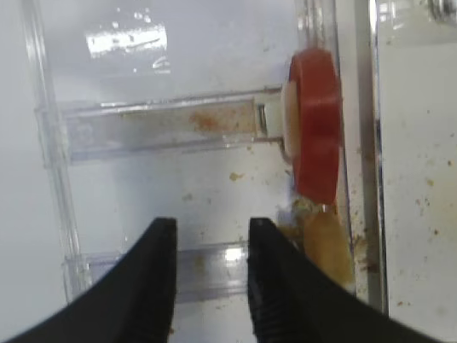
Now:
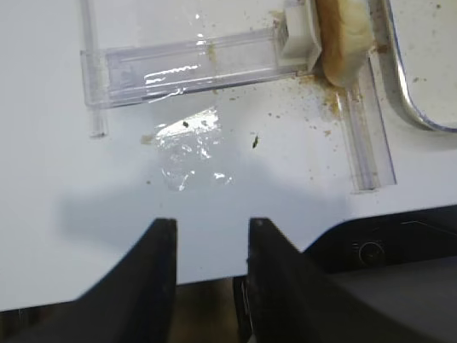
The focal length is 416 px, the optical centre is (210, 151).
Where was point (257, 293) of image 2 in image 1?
on the gripper
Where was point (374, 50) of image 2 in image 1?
[364, 268]
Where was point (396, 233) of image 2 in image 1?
out of view
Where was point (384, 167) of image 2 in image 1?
out of view
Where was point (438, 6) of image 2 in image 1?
[436, 232]
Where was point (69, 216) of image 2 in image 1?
out of view
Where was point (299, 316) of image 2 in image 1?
on the gripper
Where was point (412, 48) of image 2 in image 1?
[401, 272]
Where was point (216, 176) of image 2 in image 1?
out of view
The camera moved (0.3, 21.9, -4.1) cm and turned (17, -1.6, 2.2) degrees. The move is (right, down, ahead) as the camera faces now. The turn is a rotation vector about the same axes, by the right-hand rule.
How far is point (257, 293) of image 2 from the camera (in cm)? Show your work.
In image 1: it moves with the camera, so can't triangulate
Estimated depth ≈ 10.4 cm
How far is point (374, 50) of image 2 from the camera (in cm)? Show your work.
In image 1: (364, 268)
Lens distortion: small
With the camera's turn undone = (364, 268) rotated by (-17, 1.6, -2.2) degrees = (408, 413)
Shift in y = 413 − 50 = 363 px
Pixels from centre = 413 − 151 = 262 px
Depth = (focal length × move down − pixels from centre × move ahead) ÷ shift = (416 × 21.9 − 262 × (-4.1)) ÷ 363 = (9110.4 − (-1074.2)) ÷ 363 = 10184.6 ÷ 363 = 28.1 cm
